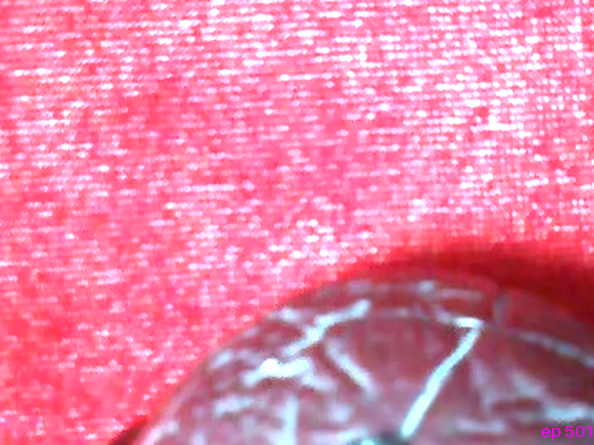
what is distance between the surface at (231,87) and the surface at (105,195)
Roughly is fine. 2 cm
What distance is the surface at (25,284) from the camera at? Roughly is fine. 11 cm
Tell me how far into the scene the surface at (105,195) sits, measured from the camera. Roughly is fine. 10 cm
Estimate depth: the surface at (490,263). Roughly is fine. 10 cm
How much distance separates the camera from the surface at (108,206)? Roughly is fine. 10 cm
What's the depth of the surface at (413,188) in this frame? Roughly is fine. 10 cm
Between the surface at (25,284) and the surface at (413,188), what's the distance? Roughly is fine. 5 cm
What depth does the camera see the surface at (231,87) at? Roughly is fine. 10 cm
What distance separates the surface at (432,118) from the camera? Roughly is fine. 10 cm
